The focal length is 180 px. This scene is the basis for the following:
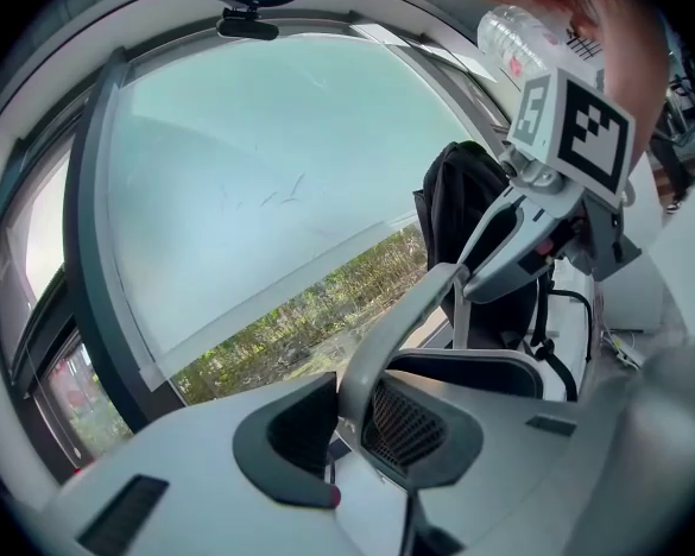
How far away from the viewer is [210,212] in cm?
34.5

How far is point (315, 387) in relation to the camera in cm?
7.6

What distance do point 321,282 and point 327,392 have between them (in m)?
0.338

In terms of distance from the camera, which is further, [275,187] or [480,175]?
[275,187]

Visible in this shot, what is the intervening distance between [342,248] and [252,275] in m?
0.214

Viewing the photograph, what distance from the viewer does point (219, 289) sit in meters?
0.337

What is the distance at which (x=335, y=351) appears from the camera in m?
0.417

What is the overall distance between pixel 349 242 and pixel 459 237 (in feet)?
0.807

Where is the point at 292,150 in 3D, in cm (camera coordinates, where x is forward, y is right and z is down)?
(41.8, -14.8, -34.5)

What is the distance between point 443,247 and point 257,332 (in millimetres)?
424

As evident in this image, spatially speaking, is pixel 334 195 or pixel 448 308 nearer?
pixel 448 308

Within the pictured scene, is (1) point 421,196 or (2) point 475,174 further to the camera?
(1) point 421,196

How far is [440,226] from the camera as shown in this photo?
309 mm

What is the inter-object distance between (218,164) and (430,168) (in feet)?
1.713

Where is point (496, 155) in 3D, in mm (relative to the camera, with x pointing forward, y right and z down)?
(730, 841, -713)

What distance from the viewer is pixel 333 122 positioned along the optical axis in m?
0.467

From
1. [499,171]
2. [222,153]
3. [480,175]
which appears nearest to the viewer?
[480,175]

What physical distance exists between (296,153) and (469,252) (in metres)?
0.479

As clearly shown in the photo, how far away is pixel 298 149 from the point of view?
42.4 centimetres

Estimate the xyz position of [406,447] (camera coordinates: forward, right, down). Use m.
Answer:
(0.063, 0.028, 0.080)

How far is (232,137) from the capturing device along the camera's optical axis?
0.371 metres

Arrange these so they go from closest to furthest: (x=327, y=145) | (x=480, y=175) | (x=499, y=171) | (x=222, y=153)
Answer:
(x=480, y=175) < (x=499, y=171) < (x=222, y=153) < (x=327, y=145)

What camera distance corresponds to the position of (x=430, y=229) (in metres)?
0.387
